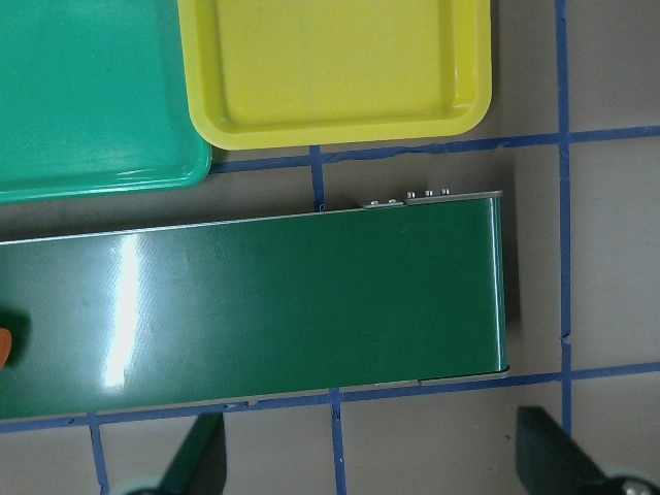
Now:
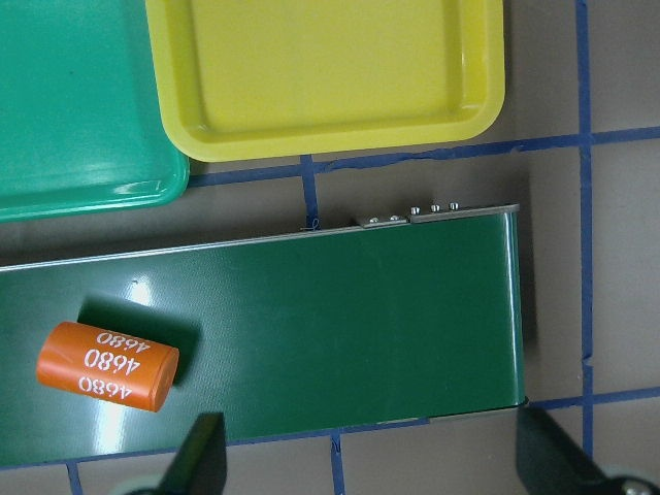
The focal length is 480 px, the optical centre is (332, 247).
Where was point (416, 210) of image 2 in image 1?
[411, 195]
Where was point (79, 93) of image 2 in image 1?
[115, 87]
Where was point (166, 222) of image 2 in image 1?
[188, 204]
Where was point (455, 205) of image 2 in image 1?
[446, 191]
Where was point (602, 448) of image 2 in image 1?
[580, 421]
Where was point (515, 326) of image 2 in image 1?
[497, 299]
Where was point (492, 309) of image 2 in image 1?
[477, 284]
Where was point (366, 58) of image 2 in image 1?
[370, 62]
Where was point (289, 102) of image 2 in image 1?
[301, 99]
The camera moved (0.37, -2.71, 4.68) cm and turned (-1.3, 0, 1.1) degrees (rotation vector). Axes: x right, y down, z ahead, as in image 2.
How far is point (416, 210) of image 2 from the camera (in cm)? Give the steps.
Match in image 1: (411, 195)
Lens distortion: small
Without the rotation = (411, 195) rotated by (1.3, 0, -1.1) degrees = (410, 182)
Parallax in y = 182 - 210 = -28 px
Pixels from centre = 182 - 247 = -65 px
Depth = (focal length × move down - pixels from centre × move ahead) / parallax = (480 × (-2.71) - (-65) × 4.68) / (-28) = (-1300.8 - (-304.2)) / (-28) = -996.6 / (-28) = 35.6 cm
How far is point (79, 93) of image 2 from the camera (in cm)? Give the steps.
Match in image 1: (115, 87)
Lens distortion: small
Without the rotation = (115, 87) rotated by (1.3, 0, -1.1) degrees = (110, 79)
Parallax in x = 110 - 79 = 31 px
Pixels from centre = 110 - 332 = -222 px
Depth = (focal length × move right - pixels from centre × move ahead) / parallax = (480 × 0.37 - (-222) × 4.68) / 31 = (177.6 - (-1038.96)) / 31 = 1216.56 / 31 = 39.2 cm
